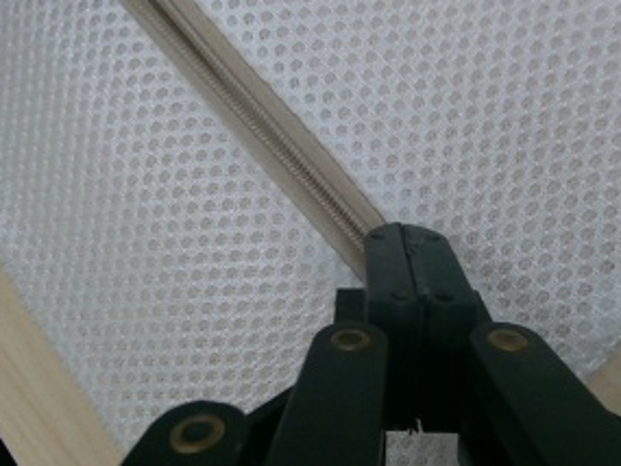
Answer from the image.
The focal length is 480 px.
### Work out how far the surface at (260,362) is from the camera's viewpoint.
approx. 0.119 m

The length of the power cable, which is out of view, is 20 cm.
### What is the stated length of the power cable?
20 cm.

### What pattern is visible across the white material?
A regular pattern of small holes.

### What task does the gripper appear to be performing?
The gripper appears to be working along a zipper, possibly to open or close it.

### How distant is the zipper tape at (260,107) from the surface at (96,421)?
approx. 0.094 m

### which is nearer, the surface at (96,421) or the surface at (463,142)
the surface at (463,142)

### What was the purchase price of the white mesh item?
The price of the white mesh item cannot be determined from the photo.

### Let me know the depth of the zipper tape at (260,107).
approx. 0.124 m

